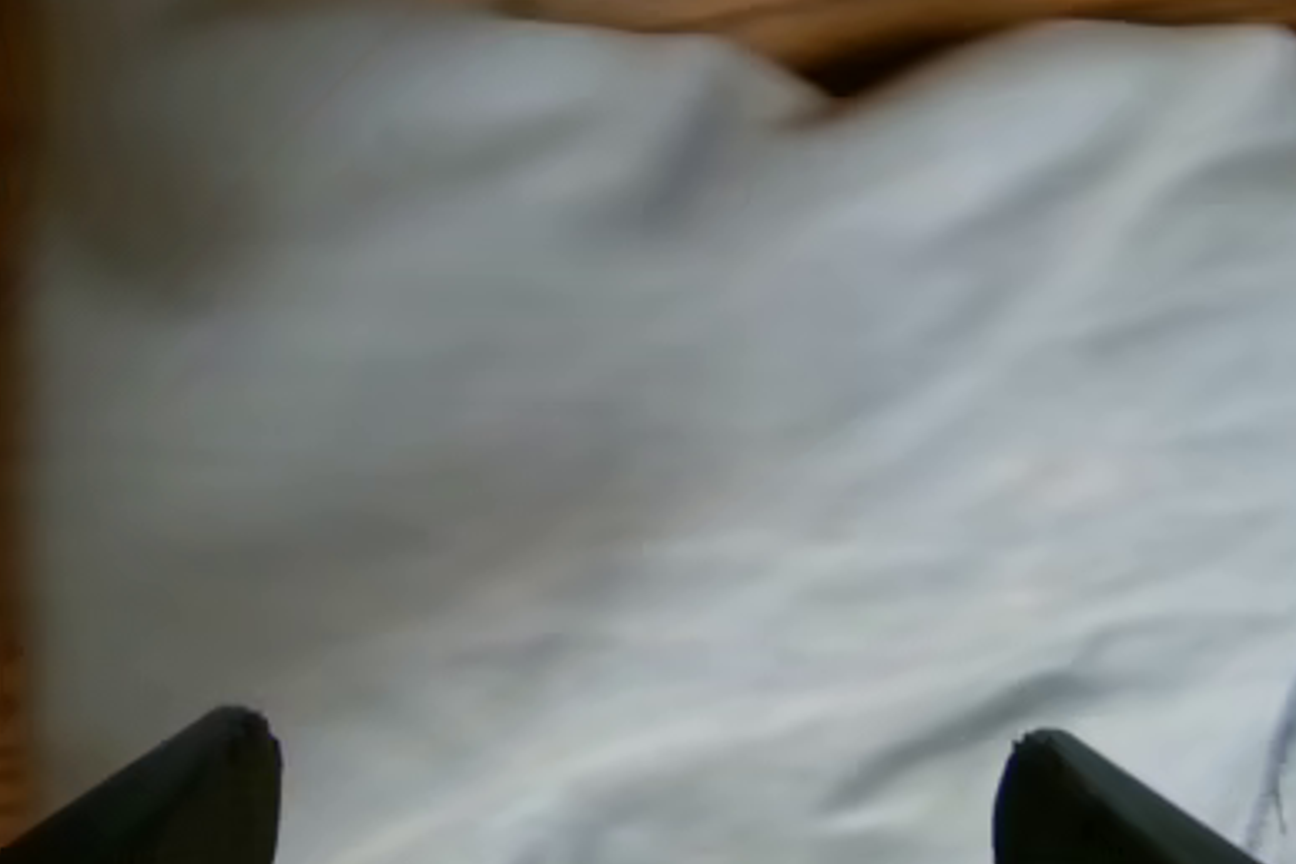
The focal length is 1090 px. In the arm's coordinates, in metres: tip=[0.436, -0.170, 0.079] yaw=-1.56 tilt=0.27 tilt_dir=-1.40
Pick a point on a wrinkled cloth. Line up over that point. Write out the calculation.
Wrinkled cloth: pixel (684, 440)
Spot straight below the gripper: (521, 443)
Error right in the picture: about 0.022 m
Error up in the picture: about 0.000 m
Picture right, in the arm's axes = (cos(yaw), sin(yaw)) = (cos(-1.56), sin(-1.56)) = (0.011, -1.000)
Picture up, in the arm's axes = (-sin(yaw), cos(yaw)) = (1.000, 0.011)
Move = error right * picture right + error up * picture up = 0.022 * (0.011, -1.000) + 0.000 * (1.000, 0.011) = (0.000, -0.022) m
Target = tip + move = (0.436, -0.170) + (0.000, -0.022) = (0.436, -0.192) m
Length of the move = sqrt(0.000^2 + (-0.022)^2) = 0.022 m
Lined up already (within 0.02 m)? 0.022 >= 0.02, so no
